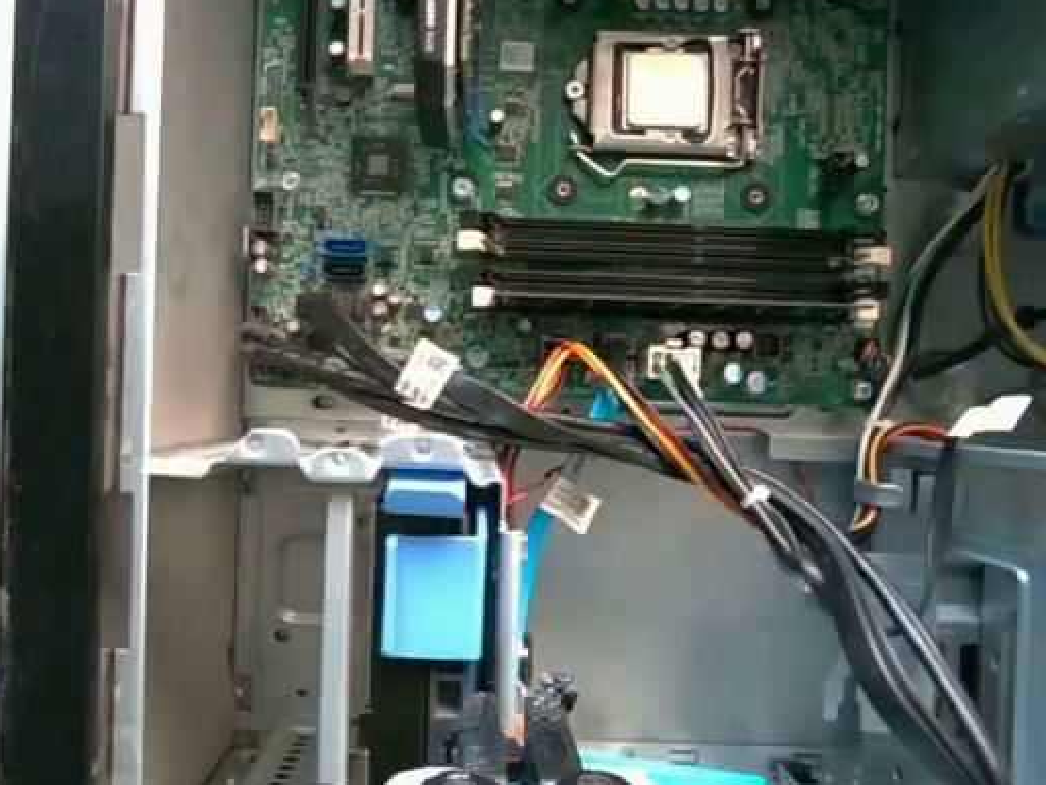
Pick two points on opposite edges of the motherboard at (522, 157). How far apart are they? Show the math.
Actual size ≈ 24.3 cm
Opposite edges: (256, 154), (884, 162)
Size in the image = √((884 - 256)² + (162 - 154)²) = 628 px
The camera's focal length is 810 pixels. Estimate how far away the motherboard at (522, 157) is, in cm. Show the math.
Depth = focal length × actual size / size in the image = 810 × 24.3 / 628 = 31.3 cm
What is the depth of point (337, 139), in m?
0.31
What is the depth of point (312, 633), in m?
0.33
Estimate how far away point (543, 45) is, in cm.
31.0
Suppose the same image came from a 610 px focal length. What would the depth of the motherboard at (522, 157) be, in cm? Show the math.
Depth = focal length × actual size / size in the image = 610 × 24.3 / 628 = 23.6 cm
